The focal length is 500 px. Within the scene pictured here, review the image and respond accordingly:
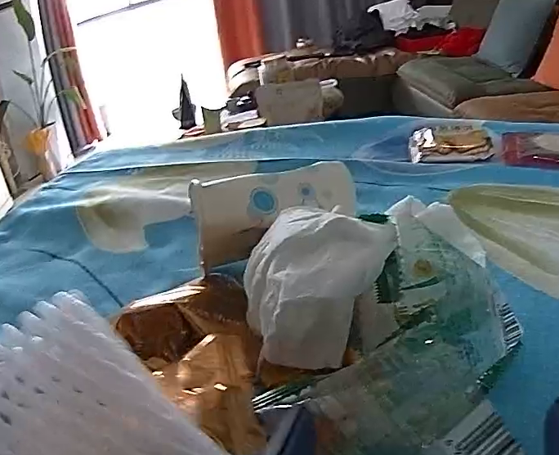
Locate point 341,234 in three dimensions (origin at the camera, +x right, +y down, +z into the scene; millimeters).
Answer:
(19, 2, 152)

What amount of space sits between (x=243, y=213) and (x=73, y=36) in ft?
13.041

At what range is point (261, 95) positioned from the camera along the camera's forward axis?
4.042 feet

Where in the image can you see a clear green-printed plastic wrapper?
[423,377]

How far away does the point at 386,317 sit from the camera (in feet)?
0.483

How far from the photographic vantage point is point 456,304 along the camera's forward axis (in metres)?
0.148

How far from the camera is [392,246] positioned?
0.152m

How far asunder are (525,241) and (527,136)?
15.6 centimetres

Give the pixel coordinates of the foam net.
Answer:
[46,419]

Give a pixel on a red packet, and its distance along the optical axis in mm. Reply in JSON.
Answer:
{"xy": [558, 149], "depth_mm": 331}

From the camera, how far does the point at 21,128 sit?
323.2 cm

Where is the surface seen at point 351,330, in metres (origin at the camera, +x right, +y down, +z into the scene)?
(0.022, 0.032, 0.153)

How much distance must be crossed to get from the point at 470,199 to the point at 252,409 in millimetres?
204

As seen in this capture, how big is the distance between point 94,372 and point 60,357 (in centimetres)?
1.2

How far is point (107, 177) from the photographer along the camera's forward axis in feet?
1.558

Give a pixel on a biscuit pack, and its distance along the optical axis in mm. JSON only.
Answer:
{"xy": [452, 144], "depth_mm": 360}

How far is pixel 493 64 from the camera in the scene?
2.070 m

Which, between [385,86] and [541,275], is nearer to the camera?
[541,275]

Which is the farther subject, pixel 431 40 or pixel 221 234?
pixel 431 40

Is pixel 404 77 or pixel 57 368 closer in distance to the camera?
pixel 57 368

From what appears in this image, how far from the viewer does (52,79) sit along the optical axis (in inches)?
136.72
